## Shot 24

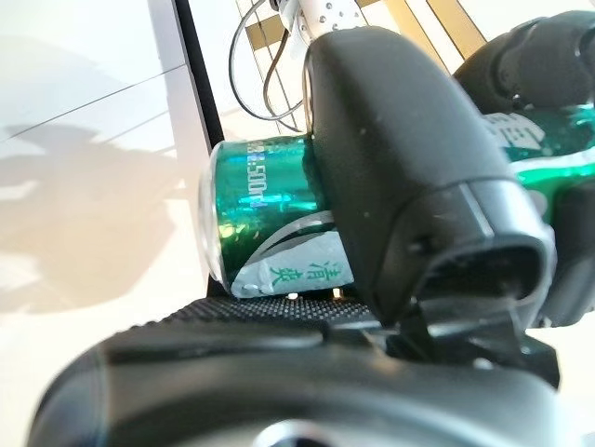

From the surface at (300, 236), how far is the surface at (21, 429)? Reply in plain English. Somewhere around 40.6 cm.
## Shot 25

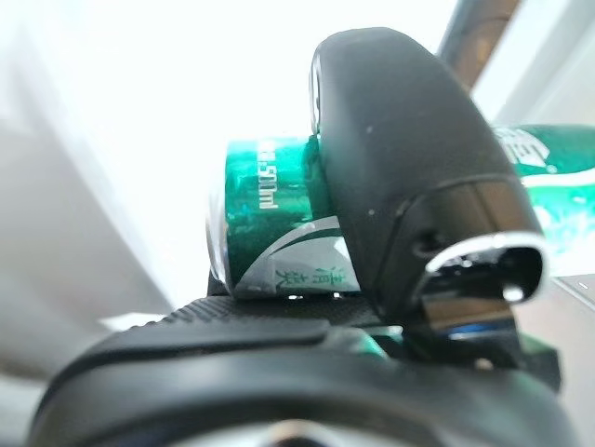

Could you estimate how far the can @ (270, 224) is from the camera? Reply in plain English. 7.5 cm from the camera.
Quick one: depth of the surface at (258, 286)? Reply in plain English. I'd estimate 7.9 cm.
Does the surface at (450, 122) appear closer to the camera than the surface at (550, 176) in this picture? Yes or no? yes
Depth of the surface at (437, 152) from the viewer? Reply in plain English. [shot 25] Around 4.9 cm.
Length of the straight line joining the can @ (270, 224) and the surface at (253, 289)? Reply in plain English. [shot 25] 1.9 cm
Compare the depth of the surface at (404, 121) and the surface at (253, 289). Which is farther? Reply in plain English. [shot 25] Probably the surface at (253, 289).
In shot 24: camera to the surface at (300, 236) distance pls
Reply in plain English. I'd estimate 7.5 cm.
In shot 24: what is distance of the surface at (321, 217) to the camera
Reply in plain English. I'd estimate 7.5 cm.
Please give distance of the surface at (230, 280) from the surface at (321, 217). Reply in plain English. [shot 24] 3.1 cm or so.
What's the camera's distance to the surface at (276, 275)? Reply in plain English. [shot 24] Somewhere near 7.8 cm.
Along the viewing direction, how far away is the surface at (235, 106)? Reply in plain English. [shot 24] Somewhere near 33.4 cm.
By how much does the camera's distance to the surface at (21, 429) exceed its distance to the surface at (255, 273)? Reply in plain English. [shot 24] It's 20.2 cm deeper.
